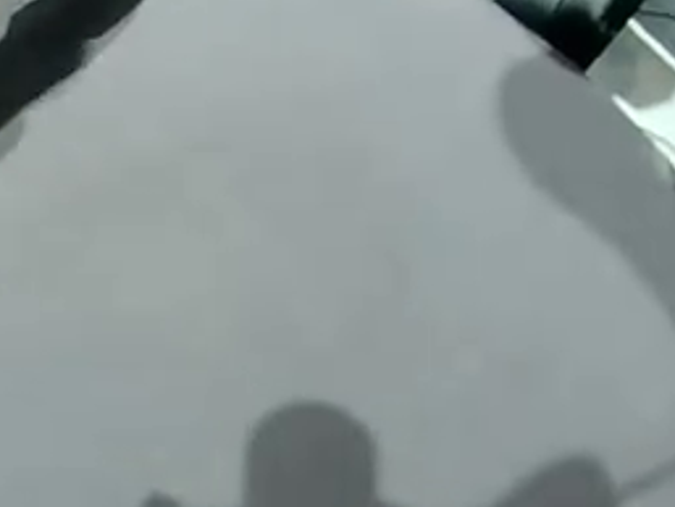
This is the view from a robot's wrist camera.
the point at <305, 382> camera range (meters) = 0.31
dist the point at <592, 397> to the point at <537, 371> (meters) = 0.05
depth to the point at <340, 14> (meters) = 0.44
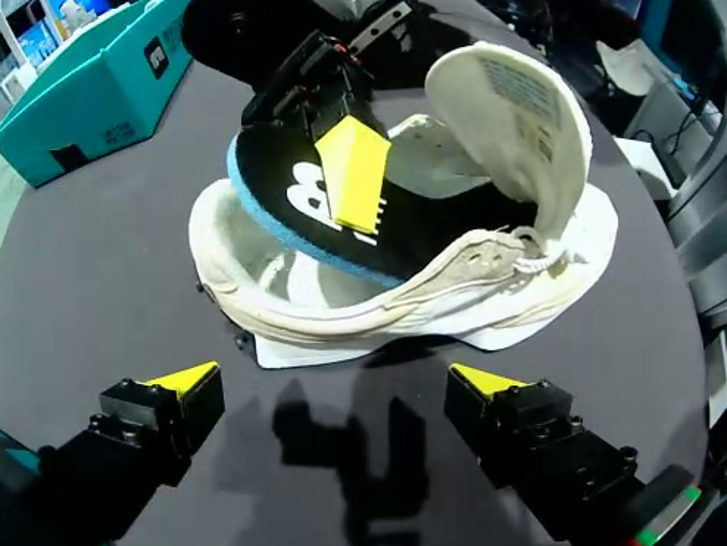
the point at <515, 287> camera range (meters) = 0.15
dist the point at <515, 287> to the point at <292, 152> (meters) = 0.13
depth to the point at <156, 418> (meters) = 0.06
